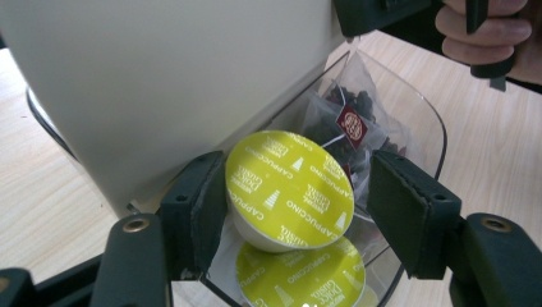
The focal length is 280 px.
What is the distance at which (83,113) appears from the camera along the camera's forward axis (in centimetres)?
6.3

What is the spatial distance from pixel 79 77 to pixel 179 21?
30mm

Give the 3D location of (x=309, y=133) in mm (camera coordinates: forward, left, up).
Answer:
(162, -23, 12)

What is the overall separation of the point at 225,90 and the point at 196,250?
0.057 metres

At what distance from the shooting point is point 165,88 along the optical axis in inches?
3.16

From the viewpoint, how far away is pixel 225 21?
0.089 meters

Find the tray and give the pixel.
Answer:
[422,109]

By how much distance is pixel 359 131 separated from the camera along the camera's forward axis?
16.7 centimetres

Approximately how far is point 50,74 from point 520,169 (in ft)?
1.302

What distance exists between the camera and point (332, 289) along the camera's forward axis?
111mm

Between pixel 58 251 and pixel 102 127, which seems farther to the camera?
pixel 58 251

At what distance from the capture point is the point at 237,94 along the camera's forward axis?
10.8 cm

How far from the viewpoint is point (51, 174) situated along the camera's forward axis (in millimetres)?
233

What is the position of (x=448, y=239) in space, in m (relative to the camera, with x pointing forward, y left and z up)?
(0.069, -0.044, -0.022)

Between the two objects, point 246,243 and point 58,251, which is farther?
point 58,251

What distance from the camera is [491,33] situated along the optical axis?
0.162 metres

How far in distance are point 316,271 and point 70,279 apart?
0.086 meters

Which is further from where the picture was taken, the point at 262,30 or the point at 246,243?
the point at 246,243
